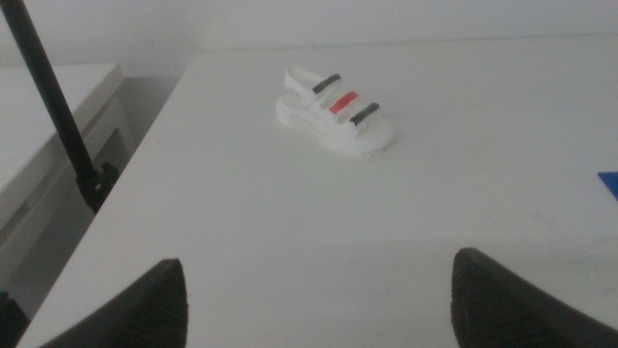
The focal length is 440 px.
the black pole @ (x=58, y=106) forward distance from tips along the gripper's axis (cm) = 32
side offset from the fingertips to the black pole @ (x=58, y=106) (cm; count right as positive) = -24
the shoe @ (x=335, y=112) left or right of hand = right
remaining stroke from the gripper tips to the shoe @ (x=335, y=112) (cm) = 28
